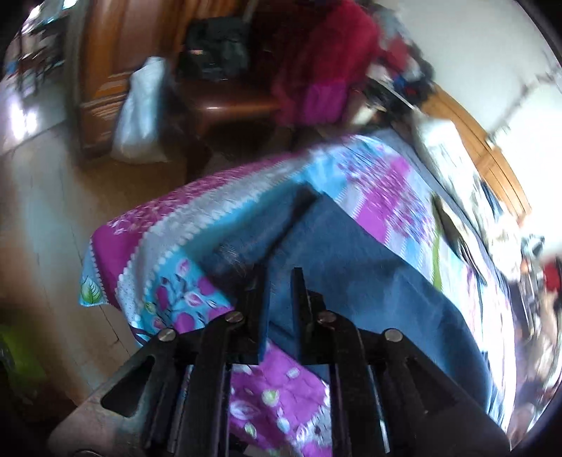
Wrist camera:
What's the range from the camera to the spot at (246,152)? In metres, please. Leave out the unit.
0.942
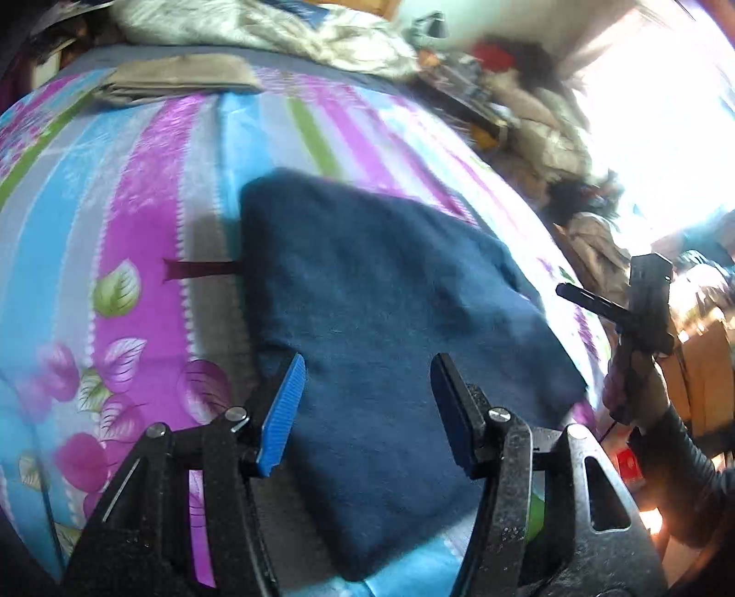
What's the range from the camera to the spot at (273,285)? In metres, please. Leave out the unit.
0.172
